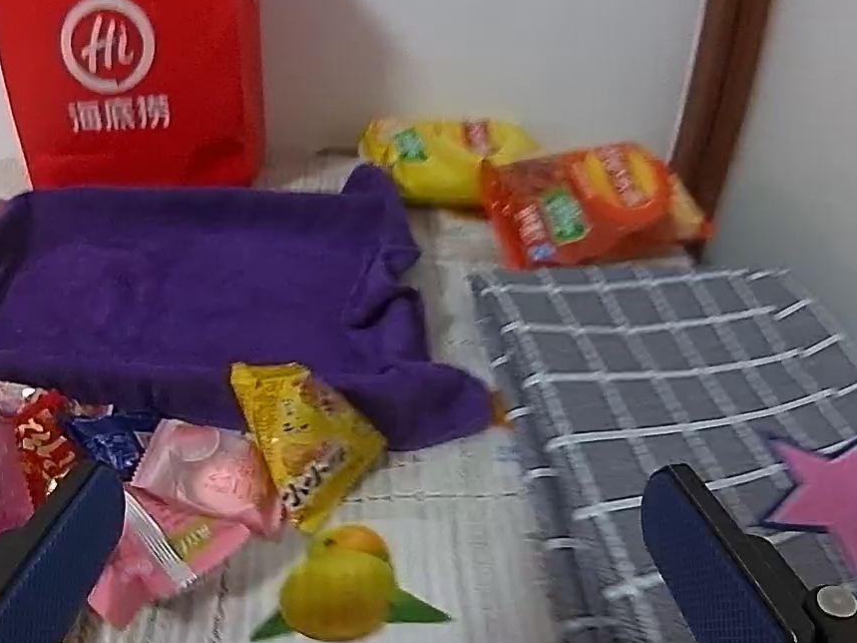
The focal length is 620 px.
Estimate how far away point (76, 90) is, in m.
0.463
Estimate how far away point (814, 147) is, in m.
0.455
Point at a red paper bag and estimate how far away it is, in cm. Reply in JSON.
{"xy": [123, 8], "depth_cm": 42.1}
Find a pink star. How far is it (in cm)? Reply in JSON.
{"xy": [838, 494], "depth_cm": 25.9}
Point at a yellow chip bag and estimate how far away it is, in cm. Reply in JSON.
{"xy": [317, 445], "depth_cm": 27.8}
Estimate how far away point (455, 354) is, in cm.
39.1
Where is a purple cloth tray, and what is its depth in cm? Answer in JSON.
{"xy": [123, 297], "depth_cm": 41.8}
